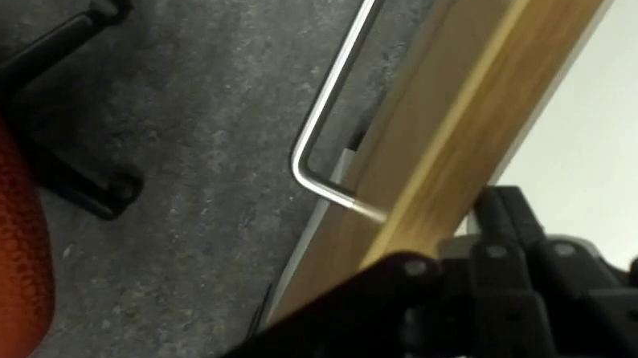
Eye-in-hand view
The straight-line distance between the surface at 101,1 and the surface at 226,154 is 33.8 cm.
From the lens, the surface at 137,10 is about 105.5 cm away.
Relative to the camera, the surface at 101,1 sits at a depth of 101.1 cm.
